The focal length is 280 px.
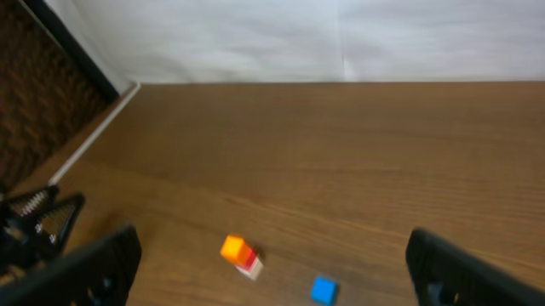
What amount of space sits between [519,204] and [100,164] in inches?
35.23

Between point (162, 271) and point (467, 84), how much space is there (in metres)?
0.679

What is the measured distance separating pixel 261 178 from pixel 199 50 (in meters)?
0.479

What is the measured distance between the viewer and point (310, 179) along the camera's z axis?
515 millimetres

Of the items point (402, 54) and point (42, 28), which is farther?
point (42, 28)

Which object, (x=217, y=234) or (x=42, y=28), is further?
(x=42, y=28)

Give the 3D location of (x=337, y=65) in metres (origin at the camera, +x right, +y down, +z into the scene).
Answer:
(0.163, -0.223, 0.681)

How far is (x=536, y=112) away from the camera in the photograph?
18.43 inches

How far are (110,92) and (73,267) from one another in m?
1.247

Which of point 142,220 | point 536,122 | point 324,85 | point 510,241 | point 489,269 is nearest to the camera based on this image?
point 489,269

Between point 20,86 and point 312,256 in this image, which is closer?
point 312,256

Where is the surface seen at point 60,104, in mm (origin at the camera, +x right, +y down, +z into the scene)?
(-780, -193, 1026)

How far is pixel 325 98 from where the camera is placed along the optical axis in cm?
66.0

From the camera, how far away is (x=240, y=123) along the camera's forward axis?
0.690 m

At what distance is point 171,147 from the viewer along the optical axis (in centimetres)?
71.0

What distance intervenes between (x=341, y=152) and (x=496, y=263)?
27.9cm

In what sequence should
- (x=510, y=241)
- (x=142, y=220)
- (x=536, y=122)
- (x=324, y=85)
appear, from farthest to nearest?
(x=324, y=85) > (x=142, y=220) > (x=536, y=122) > (x=510, y=241)

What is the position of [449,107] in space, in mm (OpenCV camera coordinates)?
(341, -93, 530)

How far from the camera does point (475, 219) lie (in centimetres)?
38.6

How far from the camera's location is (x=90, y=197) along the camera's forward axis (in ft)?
2.206

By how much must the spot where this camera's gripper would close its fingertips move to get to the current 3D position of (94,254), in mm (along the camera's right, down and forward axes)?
(-49, -3, -23)

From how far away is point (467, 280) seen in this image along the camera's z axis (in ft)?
0.231

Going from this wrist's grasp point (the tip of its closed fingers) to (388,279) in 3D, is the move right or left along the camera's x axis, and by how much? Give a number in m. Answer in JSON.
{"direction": "right", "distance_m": 0.155}

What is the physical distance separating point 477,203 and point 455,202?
27 millimetres

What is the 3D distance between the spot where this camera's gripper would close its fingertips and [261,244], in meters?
0.372

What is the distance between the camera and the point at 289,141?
59.7cm

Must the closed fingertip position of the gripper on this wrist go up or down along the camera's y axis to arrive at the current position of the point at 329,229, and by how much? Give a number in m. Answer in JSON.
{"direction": "down", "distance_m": 0.085}
